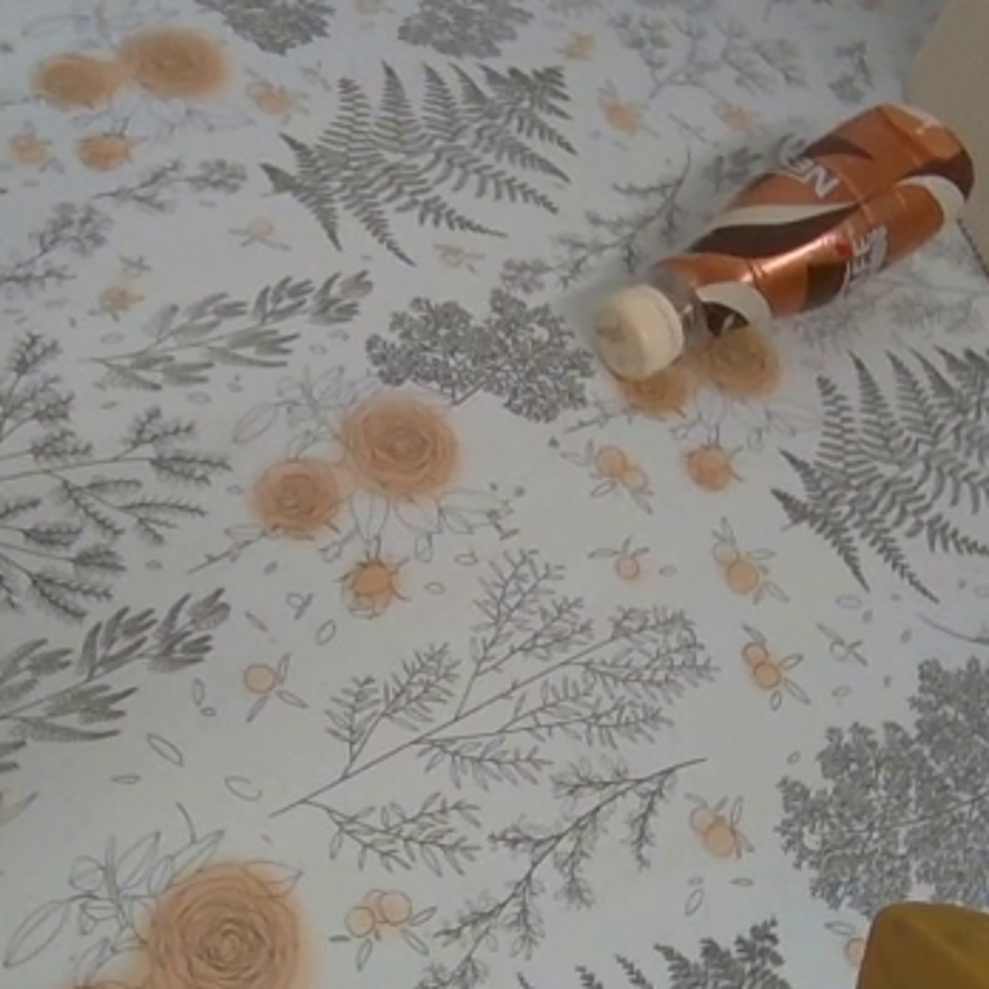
How wide must the gripper open to fit around the bottle located at x=871, y=194? Tell me briefly. 2.0 inches wide.
What's the range from the camera to the bottle located at x=871, y=194? Tell me briefly. I'd say 16.3 inches.
